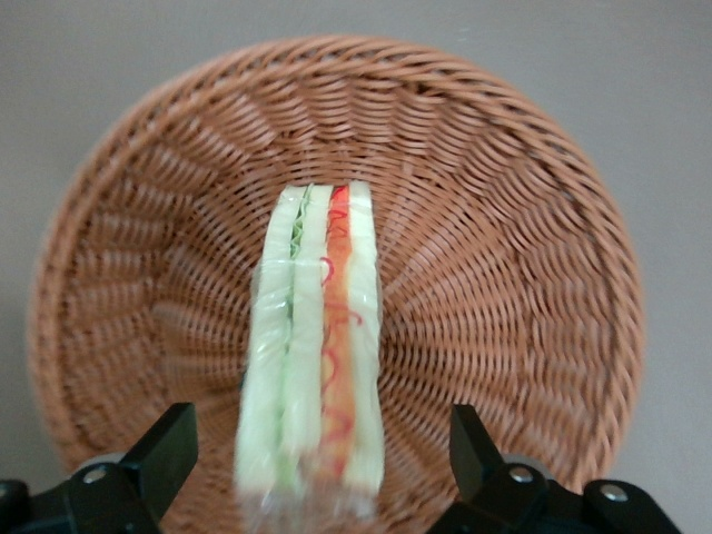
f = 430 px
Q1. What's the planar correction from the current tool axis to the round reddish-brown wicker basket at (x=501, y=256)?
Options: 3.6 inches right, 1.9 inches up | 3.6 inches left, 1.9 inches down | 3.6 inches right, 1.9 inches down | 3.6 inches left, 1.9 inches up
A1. 3.6 inches right, 1.9 inches up

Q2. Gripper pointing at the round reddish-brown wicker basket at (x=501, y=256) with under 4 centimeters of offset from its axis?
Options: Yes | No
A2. No

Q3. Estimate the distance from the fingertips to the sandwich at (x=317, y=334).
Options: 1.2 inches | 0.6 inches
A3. 1.2 inches

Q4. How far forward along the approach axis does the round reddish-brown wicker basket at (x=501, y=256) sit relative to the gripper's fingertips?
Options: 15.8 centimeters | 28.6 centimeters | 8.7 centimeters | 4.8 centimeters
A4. 8.7 centimeters

